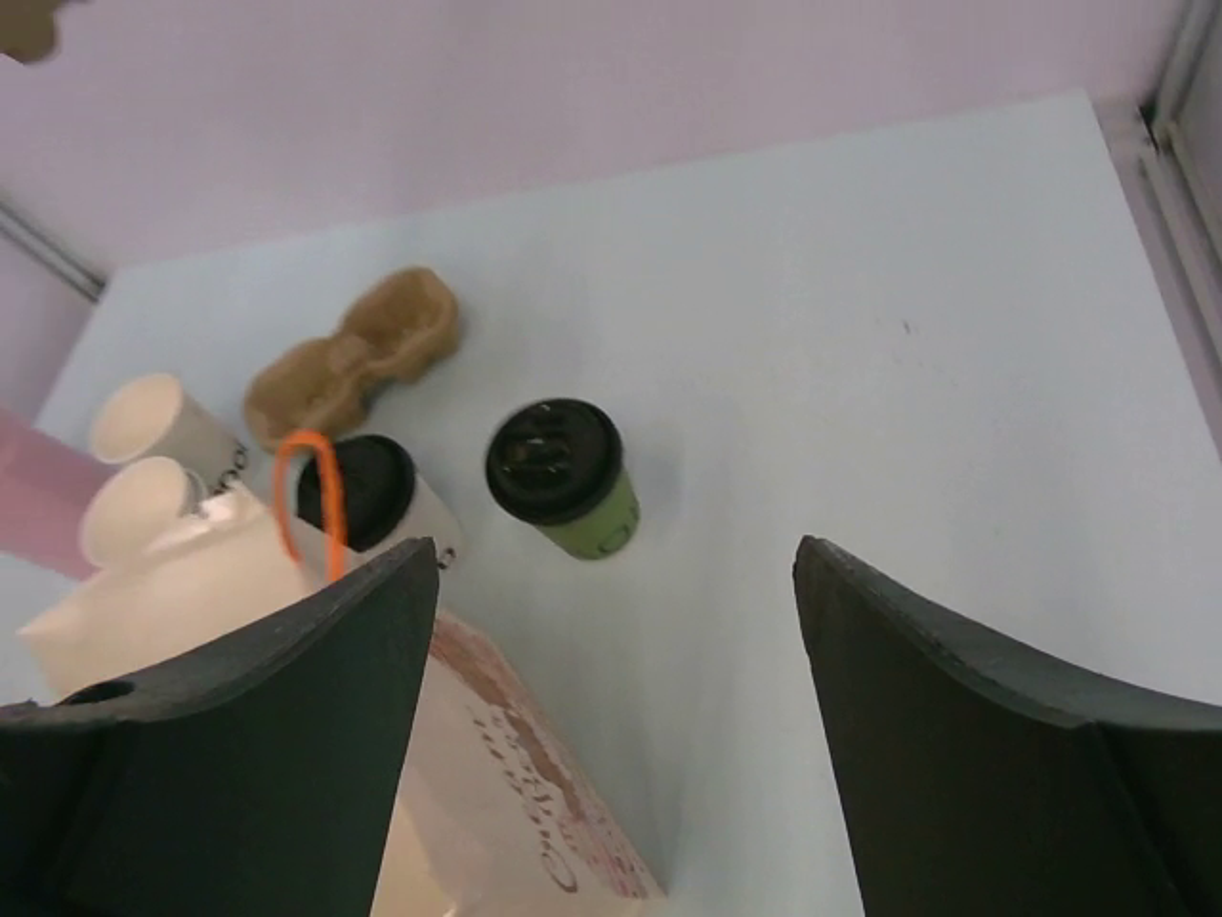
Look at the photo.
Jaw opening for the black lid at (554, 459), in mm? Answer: roughly 84 mm
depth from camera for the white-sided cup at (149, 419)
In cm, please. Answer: It's about 63.3 cm away.
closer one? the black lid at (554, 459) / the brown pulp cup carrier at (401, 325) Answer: The black lid is in front.
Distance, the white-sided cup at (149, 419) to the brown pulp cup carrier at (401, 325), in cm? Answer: About 22.9 cm, straight-line.
